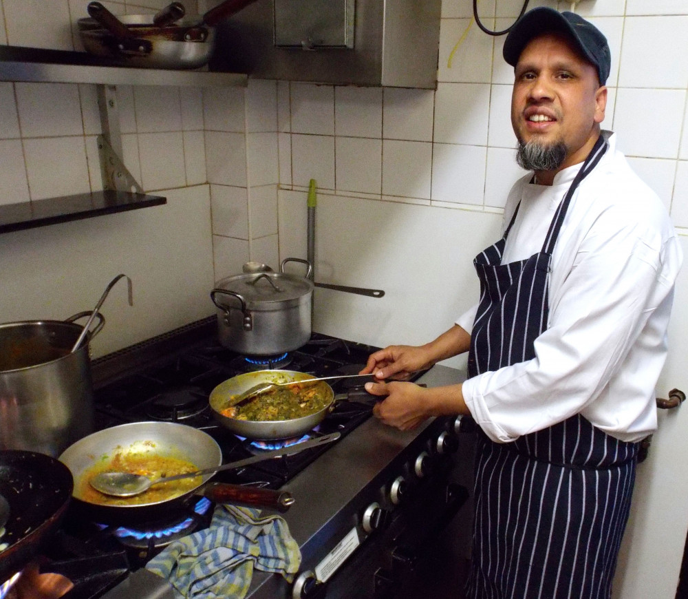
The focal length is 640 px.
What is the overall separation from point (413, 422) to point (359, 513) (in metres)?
0.21

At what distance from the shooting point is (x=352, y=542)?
107 cm

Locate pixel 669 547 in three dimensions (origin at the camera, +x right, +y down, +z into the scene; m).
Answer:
(0.72, 0.55, 1.42)

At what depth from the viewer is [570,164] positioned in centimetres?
111

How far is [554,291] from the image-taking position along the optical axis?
1057 millimetres

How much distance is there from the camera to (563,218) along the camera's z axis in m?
1.07

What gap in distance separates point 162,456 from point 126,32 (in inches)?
30.2

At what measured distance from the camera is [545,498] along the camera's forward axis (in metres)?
1.11

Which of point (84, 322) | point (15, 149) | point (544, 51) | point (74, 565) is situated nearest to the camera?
point (74, 565)

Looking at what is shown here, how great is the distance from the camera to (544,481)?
1.11m

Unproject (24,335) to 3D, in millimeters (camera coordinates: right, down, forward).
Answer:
(-569, 64, 1144)

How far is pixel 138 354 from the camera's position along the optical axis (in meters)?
1.51

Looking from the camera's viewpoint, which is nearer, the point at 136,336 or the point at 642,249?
the point at 642,249

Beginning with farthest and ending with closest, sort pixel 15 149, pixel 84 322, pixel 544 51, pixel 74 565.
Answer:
pixel 84 322 > pixel 15 149 > pixel 544 51 > pixel 74 565

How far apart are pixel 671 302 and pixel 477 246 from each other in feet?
1.60

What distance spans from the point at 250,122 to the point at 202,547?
3.53ft

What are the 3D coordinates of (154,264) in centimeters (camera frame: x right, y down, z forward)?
(-47, -9, 161)

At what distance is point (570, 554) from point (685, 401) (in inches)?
18.0

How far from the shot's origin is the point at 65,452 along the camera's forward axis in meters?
1.05

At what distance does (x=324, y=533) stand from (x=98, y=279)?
2.72 feet

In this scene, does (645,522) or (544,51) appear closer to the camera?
(544,51)

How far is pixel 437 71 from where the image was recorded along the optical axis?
4.78ft

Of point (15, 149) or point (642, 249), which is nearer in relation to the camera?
point (642, 249)
